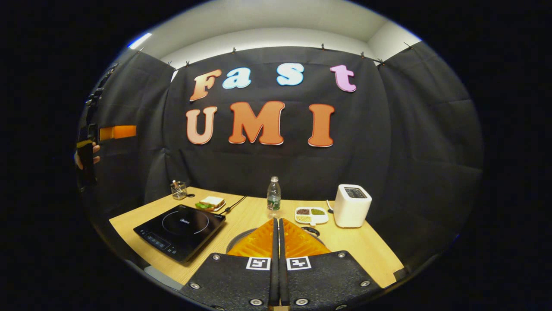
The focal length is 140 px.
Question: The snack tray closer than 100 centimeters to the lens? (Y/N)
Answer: Y

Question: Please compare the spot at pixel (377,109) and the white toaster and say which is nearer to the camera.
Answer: the white toaster

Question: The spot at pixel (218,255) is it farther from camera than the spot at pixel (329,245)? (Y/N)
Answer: N

